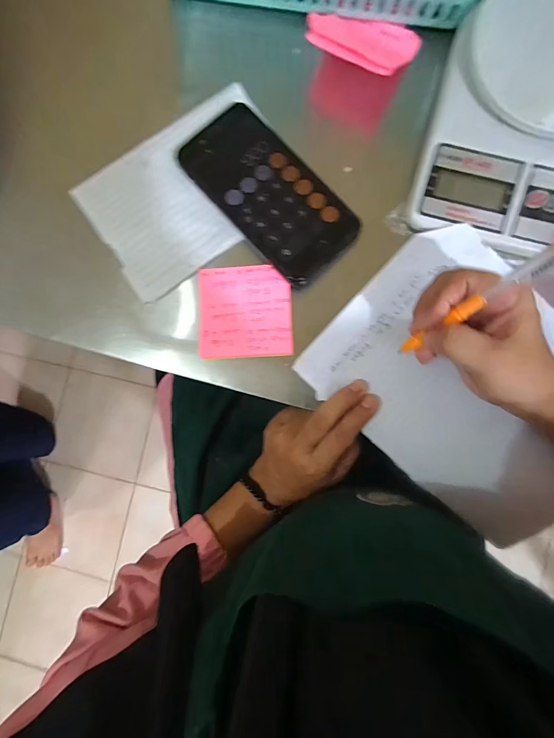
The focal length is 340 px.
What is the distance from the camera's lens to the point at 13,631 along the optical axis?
1005 mm

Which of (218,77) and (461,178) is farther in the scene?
(218,77)

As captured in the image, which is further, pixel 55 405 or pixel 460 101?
pixel 55 405

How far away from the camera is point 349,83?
0.313m

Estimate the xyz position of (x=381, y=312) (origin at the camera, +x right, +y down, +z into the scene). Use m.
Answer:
(0.086, -0.046, 0.278)

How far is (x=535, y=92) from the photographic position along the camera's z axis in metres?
0.247

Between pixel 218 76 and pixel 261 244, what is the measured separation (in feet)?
0.681

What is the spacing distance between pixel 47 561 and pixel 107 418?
0.448 meters

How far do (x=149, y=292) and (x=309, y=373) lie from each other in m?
0.157

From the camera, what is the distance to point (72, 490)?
1.016m

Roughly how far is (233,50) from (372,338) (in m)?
0.308

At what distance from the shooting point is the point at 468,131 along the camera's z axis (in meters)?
0.258

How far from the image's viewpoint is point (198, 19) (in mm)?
310

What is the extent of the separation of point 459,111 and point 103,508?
3.896 feet

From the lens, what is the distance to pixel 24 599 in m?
1.011

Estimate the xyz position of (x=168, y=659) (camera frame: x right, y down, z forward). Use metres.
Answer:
(-0.064, 0.171, 0.198)

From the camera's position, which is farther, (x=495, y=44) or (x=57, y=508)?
(x=57, y=508)

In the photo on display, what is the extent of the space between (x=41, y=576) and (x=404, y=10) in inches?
56.09

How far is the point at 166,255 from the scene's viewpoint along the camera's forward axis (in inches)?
11.63

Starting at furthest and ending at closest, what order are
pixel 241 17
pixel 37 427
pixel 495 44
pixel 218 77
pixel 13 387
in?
pixel 13 387 > pixel 37 427 > pixel 218 77 > pixel 241 17 > pixel 495 44

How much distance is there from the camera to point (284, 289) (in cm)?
28.2

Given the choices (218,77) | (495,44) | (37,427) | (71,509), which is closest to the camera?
(495,44)

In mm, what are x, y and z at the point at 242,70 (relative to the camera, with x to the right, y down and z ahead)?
(-34, -295, 332)
